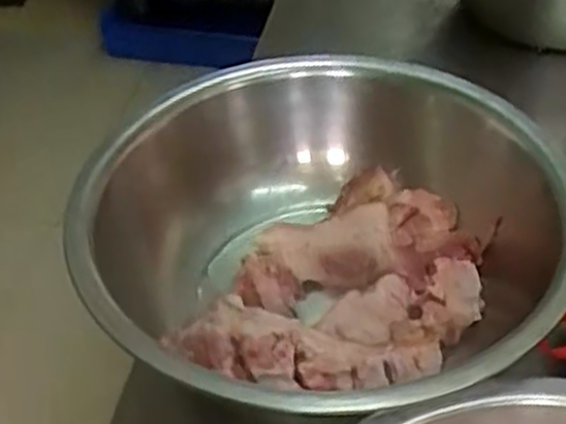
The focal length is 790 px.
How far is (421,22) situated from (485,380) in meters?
0.69

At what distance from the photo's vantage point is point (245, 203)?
0.80 m

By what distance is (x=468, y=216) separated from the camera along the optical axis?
0.78m

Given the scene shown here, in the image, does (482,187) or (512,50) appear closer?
(482,187)

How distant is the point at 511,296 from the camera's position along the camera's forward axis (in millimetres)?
762

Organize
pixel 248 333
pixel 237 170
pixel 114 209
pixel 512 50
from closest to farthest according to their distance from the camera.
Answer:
pixel 248 333 < pixel 114 209 < pixel 237 170 < pixel 512 50

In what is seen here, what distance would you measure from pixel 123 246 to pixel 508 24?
2.170 ft

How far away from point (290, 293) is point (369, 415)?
210 millimetres

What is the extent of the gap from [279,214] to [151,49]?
1.73 m

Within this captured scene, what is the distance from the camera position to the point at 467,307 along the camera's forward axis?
0.69 meters

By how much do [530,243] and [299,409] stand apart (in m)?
0.34

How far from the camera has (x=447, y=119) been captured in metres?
0.74

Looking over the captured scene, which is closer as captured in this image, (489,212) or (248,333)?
(248,333)

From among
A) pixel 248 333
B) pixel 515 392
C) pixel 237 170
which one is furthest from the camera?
pixel 237 170

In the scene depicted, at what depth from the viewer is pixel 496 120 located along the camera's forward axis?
27.62 inches

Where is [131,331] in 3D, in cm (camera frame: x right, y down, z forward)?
(-10.5, 8.4, 55.4)

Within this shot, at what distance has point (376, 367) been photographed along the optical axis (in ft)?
2.02

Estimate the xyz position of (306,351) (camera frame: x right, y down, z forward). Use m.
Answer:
(0.018, 0.105, 0.593)

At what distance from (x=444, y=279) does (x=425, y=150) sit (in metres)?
0.14

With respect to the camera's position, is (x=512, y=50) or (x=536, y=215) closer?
(x=536, y=215)

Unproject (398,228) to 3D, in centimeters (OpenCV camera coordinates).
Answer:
(11.4, 1.6, 77.5)

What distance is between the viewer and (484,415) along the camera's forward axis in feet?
1.74

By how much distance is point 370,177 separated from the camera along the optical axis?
82.9 cm
